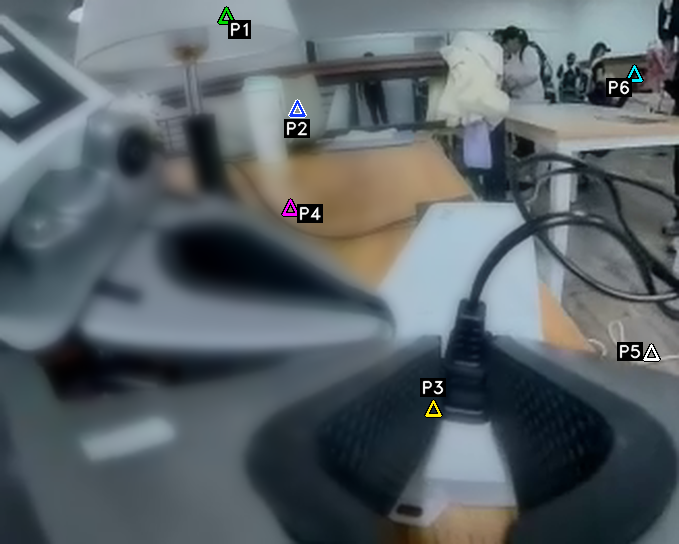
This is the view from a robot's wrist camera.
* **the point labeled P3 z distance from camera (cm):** 11
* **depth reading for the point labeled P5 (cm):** 74
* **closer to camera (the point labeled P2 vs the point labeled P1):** point labeled P1
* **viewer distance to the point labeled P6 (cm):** 135
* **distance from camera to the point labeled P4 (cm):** 42
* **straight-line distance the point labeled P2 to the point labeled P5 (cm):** 132
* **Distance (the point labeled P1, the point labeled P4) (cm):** 25
